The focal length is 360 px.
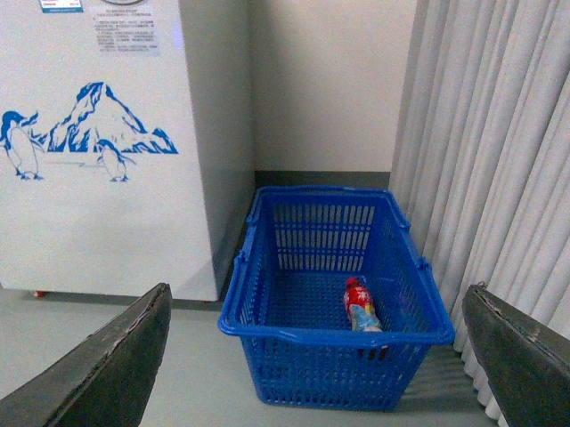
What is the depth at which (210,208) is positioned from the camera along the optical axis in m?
0.688

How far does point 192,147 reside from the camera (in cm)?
59.7

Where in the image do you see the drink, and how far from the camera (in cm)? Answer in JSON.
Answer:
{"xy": [361, 309], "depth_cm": 75.6}

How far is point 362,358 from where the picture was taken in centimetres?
55.7

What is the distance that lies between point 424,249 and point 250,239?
0.423 m

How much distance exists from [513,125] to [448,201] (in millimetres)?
232

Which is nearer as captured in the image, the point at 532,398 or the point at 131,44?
the point at 532,398

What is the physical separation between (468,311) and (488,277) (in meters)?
0.576

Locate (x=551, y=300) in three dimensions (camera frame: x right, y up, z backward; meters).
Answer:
(0.332, -0.103, -0.437)

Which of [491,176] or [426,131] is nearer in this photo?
[491,176]

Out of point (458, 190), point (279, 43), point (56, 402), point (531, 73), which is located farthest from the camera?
point (279, 43)

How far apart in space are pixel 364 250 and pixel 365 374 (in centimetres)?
37.8

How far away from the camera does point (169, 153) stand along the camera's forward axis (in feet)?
1.983

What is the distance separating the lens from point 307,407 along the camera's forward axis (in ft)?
2.159

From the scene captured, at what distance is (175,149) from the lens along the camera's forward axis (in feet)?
1.966

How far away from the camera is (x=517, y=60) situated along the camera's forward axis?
1.524ft

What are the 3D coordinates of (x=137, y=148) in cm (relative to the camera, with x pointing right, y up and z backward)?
(-25.2, 11.9, -60.2)

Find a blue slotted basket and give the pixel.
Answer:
(267,329)

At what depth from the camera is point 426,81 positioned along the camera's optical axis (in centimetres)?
79.2
